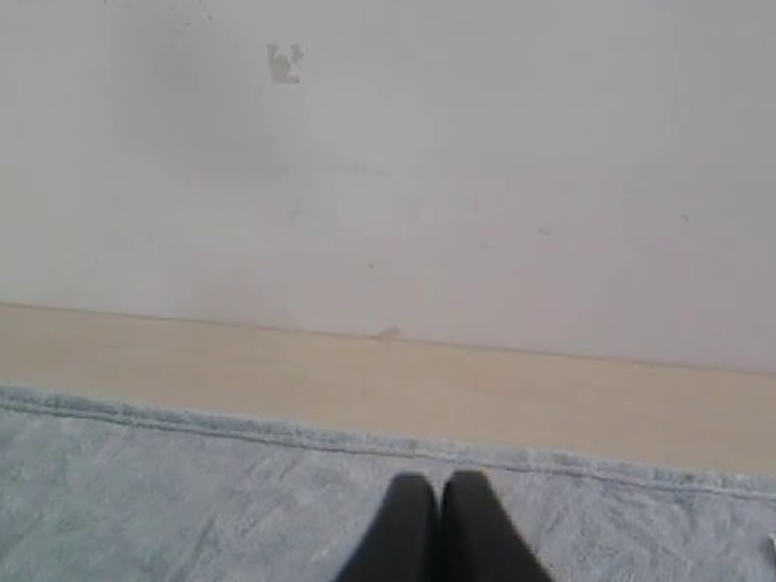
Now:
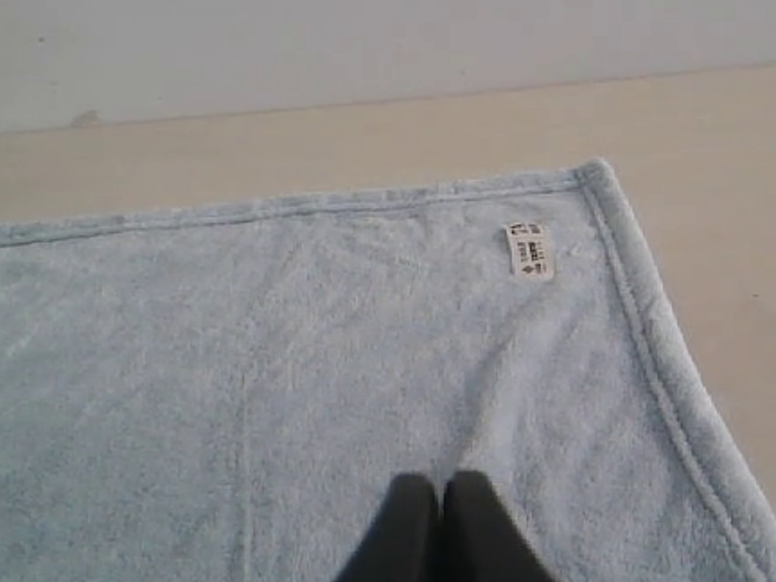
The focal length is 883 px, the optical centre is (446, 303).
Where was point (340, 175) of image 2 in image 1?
[610, 438]
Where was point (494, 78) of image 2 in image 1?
[769, 364]
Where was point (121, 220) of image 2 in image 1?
[413, 445]
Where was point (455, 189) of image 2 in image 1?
[723, 481]
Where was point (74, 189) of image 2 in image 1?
[376, 403]
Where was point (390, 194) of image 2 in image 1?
[658, 473]
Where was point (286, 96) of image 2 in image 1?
[567, 345]
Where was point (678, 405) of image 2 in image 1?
out of view
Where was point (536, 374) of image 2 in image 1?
out of view
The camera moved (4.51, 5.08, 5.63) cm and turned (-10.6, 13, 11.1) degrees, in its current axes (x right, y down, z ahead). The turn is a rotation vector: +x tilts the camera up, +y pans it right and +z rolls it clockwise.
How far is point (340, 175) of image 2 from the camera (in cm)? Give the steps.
Match in image 1: (610, 438)
Lens distortion: small
With the camera's turn undone = (610, 438) rotated by (10.6, -13, -11.1) degrees = (415, 259)
Shift in y = 259 − 175 = 84 px
Pixels from centre = 259 − 303 = -44 px
Depth = (focal length × move down − pixels from centre × move ahead) / shift = (883 × 5.08 − (-44) × 5.63) / 84 = (4485.64 − (-247.72)) / 84 = 4733.36 / 84 = 56.3 cm
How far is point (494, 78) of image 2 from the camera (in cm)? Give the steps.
Match in image 1: (769, 364)
Lens distortion: small
With the camera's turn undone = (769, 364) rotated by (10.6, -13, -11.1) degrees = (548, 160)
Shift in y = 160 − 78 = 82 px
Pixels from centre = 160 − 303 = -143 px
Depth = (focal length × move down − pixels from centre × move ahead) / shift = (883 × 5.08 − (-143) × 5.63) / 82 = (4485.64 − (-805.09)) / 82 = 5290.73 / 82 = 64.5 cm
